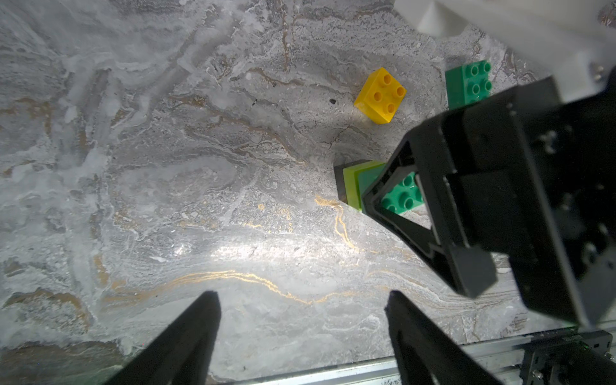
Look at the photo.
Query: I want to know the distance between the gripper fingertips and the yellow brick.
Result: 16.2 centimetres
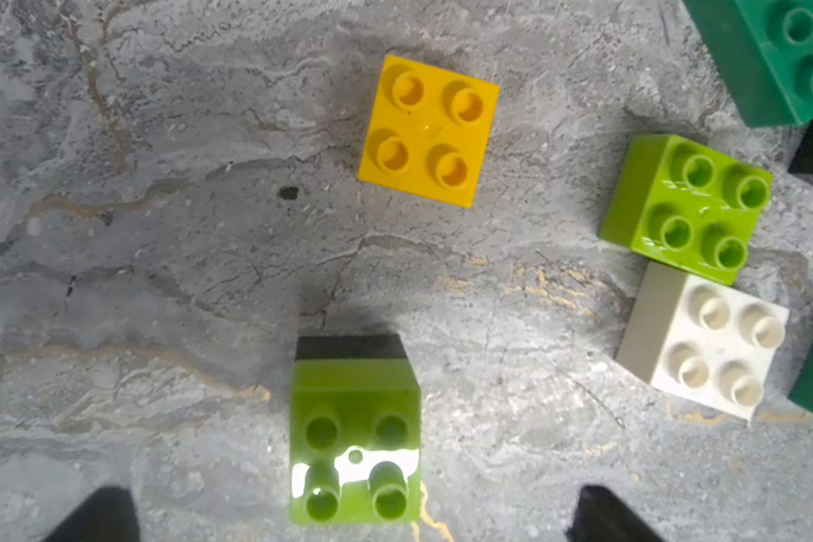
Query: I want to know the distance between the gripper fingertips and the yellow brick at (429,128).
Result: 8.9 centimetres
